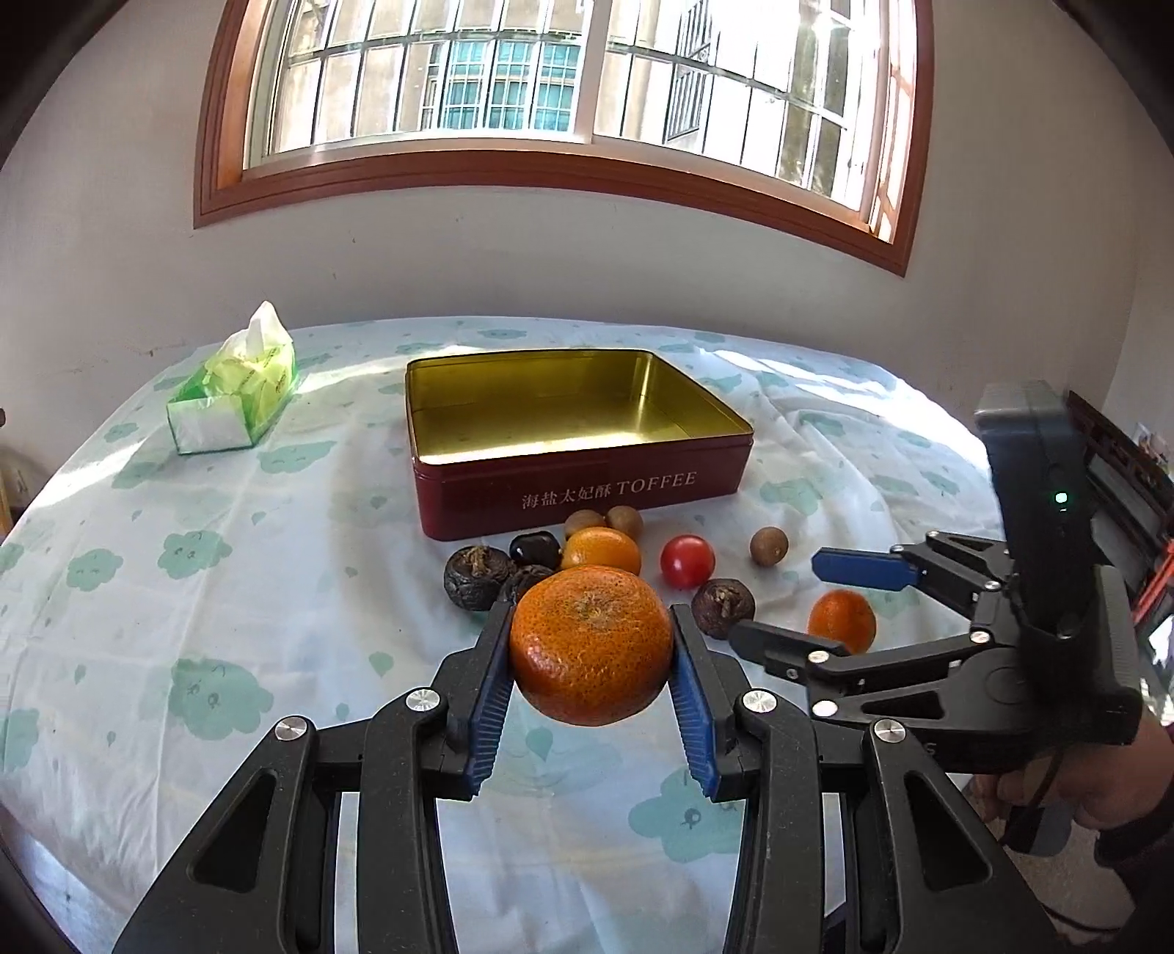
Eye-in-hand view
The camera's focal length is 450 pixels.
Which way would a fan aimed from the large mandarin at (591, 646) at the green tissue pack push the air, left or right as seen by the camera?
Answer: left
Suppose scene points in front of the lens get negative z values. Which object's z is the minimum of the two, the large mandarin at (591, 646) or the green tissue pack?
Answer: the green tissue pack
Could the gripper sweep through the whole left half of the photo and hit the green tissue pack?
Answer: yes
